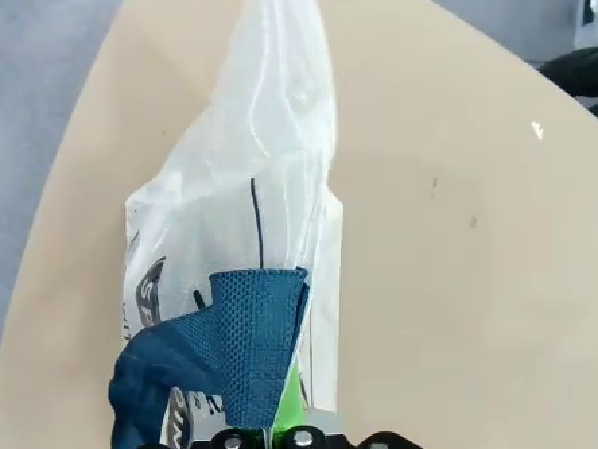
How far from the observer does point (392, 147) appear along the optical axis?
17.62 inches

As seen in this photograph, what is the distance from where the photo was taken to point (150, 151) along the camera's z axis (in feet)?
1.256

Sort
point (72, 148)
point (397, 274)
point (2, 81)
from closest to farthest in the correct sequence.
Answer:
point (72, 148) → point (397, 274) → point (2, 81)

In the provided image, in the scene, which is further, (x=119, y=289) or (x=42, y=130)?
(x=42, y=130)

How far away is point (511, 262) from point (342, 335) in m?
0.205

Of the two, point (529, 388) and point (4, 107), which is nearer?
point (529, 388)

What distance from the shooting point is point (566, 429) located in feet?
1.728

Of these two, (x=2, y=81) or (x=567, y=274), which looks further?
(x=2, y=81)

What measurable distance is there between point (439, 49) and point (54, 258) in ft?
1.345

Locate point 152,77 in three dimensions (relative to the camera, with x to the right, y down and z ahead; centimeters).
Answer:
(-12.0, -12.3, 38.3)

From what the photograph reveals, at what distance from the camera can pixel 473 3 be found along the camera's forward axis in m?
1.550

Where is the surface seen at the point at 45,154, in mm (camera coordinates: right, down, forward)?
(-670, -195, 1170)

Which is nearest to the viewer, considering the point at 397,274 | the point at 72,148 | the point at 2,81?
the point at 72,148

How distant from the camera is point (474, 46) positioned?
18.81 inches

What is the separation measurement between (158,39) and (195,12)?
0.135 ft

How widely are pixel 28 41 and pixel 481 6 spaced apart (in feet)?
4.846

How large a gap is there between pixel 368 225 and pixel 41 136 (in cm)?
106.9

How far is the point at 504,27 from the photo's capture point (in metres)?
1.592

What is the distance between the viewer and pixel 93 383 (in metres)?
0.366

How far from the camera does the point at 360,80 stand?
17.25 inches

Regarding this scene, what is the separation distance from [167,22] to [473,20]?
1.476m

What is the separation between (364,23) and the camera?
0.439 metres

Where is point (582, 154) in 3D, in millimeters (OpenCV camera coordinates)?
(345, -90, 525)
